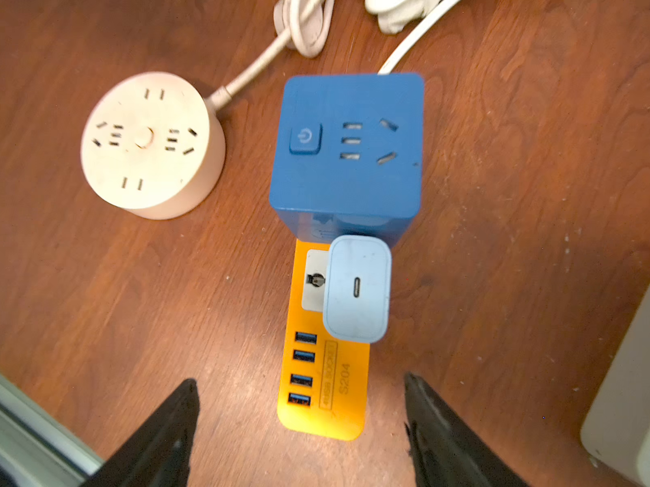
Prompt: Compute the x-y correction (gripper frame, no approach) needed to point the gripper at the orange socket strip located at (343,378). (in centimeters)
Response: Move 2.0 cm right and 4.5 cm down.

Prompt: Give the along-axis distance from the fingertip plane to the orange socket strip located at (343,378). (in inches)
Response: Around 1.6 in to go.

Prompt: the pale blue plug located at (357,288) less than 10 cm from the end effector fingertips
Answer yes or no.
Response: Yes

